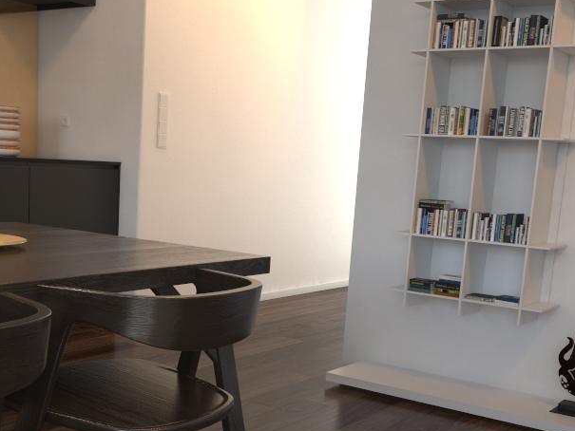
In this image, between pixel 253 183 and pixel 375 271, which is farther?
pixel 253 183

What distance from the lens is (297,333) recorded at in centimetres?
467

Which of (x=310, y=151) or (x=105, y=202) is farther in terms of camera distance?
(x=310, y=151)

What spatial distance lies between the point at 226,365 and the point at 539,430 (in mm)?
1480

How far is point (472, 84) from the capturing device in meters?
3.59

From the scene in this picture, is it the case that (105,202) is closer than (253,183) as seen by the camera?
Yes

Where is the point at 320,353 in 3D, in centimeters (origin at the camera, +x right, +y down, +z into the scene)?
(17, 69, 420)

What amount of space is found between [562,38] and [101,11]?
256cm

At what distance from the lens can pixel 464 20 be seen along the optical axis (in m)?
3.42

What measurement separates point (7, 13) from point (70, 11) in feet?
1.18

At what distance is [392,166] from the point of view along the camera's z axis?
3.79 metres

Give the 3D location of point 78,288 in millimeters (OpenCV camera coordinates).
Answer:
(-436, 150, 1724)

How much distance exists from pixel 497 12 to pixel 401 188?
815mm

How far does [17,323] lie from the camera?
1.25 m

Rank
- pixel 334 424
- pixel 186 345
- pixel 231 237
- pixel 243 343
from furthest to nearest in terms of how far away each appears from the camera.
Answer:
pixel 231 237 → pixel 243 343 → pixel 334 424 → pixel 186 345

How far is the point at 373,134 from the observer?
12.6 feet

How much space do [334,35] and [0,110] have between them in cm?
261

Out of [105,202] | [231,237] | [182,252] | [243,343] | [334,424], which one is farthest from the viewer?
[231,237]

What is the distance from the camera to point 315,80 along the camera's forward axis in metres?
6.04

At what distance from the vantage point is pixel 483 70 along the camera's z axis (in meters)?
3.57

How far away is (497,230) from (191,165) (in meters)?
2.18

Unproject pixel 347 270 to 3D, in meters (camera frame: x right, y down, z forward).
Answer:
(0.47, 0.44, 6.70)

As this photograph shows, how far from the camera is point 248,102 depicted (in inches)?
213
